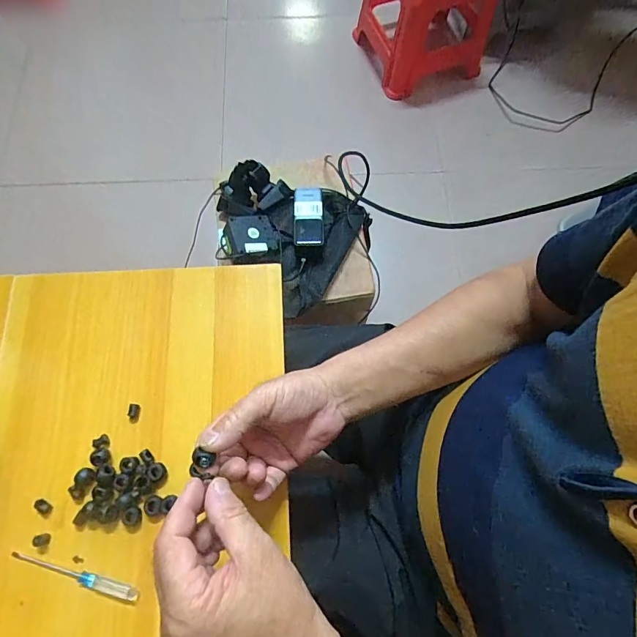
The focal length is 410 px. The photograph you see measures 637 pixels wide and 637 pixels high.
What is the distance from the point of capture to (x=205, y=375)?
445 mm

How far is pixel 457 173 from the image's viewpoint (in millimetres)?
1218

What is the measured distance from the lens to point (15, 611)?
372 mm

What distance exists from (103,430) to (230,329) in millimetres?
164

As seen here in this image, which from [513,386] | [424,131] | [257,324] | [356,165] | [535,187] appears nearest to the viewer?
[513,386]

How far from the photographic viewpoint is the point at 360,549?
0.44m

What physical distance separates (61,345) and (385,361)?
1.169 feet

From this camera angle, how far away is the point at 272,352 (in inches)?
17.60

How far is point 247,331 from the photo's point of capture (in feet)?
1.50

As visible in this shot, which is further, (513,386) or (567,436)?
(513,386)

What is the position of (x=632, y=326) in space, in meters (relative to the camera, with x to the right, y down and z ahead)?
(0.169, 0.005, 0.221)

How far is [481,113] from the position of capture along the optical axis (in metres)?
1.25

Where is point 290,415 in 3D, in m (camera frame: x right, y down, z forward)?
(-0.023, 0.081, 0.340)

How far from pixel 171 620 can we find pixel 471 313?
1.092ft

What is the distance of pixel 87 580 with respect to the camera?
376mm

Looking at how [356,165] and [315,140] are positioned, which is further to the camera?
[315,140]

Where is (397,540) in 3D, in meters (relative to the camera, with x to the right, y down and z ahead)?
(0.086, 0.242, 0.445)

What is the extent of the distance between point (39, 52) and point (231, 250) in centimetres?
81.3

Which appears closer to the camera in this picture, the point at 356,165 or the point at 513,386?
the point at 513,386

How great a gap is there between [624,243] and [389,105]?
1152mm

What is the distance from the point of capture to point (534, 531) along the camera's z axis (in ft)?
0.78

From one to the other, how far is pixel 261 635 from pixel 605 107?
5.665ft

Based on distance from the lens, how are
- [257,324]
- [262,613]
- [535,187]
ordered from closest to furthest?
1. [262,613]
2. [257,324]
3. [535,187]
